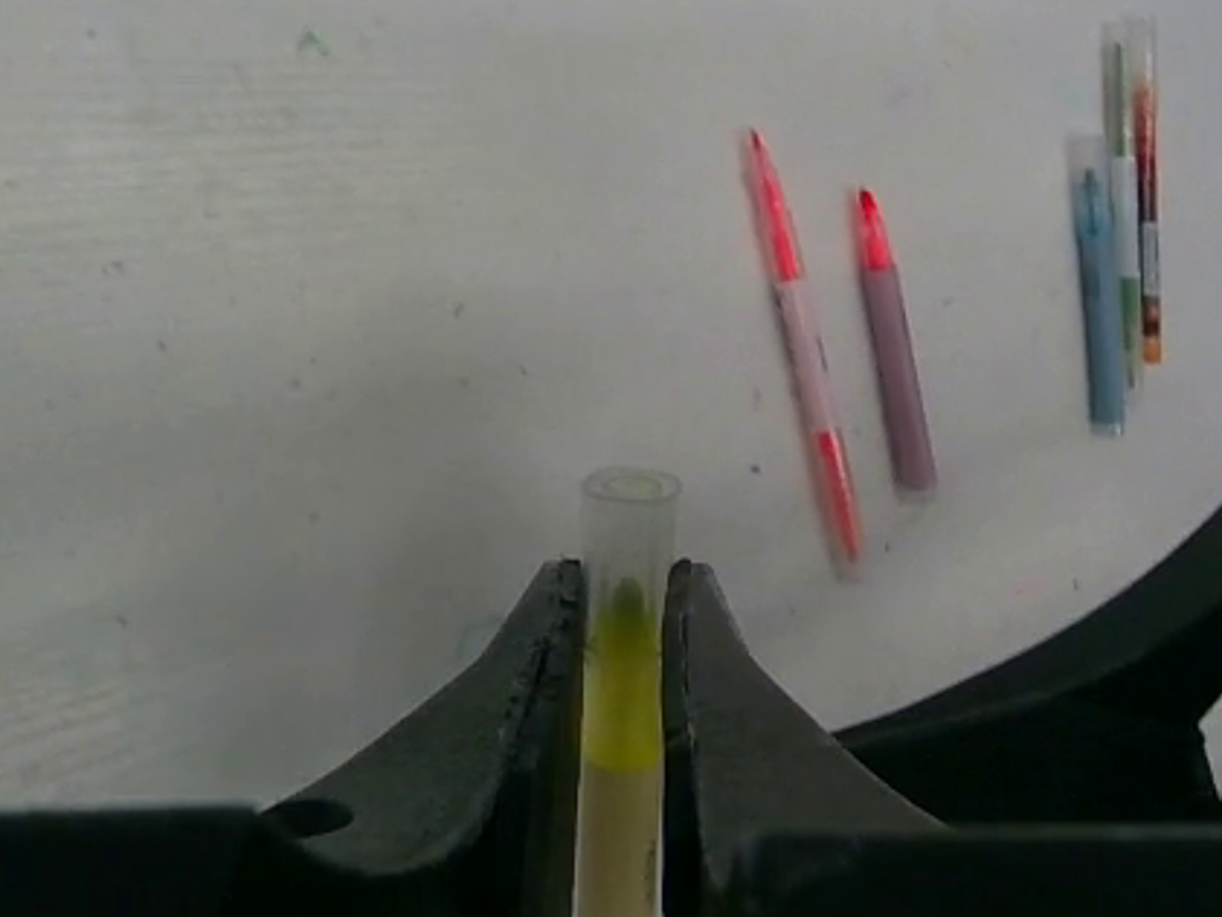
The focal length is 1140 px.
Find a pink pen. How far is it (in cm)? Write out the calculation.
Location: (773, 216)
Edges: (754, 131), (854, 567)
Size in the image = sqrt((854 - 754)^2 + (567 - 131)^2) = 447 px
Real size: about 14.0 cm
Depth = focal length * real size / size in the image = 1140 * 14.0 / 447 = 35.7 cm
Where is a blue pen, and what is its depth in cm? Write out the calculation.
Location: (1089, 152)
Edges: (1086, 136), (1111, 434)
Size in the image = sqrt((1111 - 1086)^2 + (434 - 136)^2) = 299 px
Real size: about 11.9 cm
Depth = focal length * real size / size in the image = 1140 * 11.9 / 299 = 45.4 cm
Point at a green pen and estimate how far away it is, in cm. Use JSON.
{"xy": [1116, 44], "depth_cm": 45.3}
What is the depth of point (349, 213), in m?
0.261
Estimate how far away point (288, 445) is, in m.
0.254
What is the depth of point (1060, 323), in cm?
43.7
